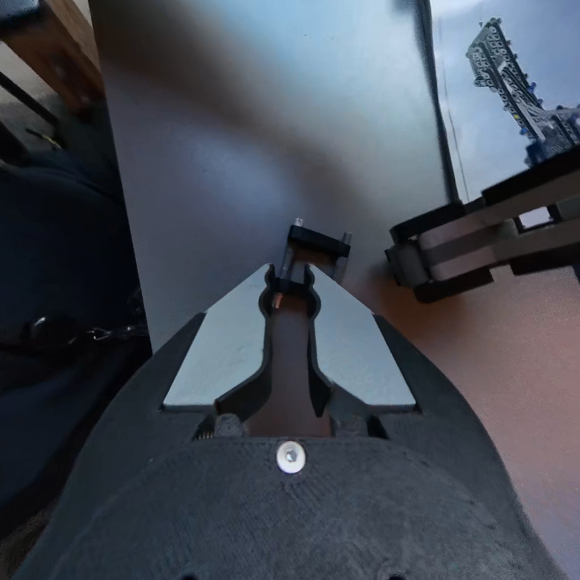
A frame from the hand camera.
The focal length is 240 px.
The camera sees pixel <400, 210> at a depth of 16 centimeters.
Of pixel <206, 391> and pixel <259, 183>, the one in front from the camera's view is pixel <206, 391>.
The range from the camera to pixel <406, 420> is 6 centimeters.
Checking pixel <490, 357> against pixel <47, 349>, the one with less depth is pixel <490, 357>.
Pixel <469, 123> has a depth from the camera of 16 centimeters.
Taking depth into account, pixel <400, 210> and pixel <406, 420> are 14 centimeters apart.
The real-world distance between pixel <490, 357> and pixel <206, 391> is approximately 18 centimeters.
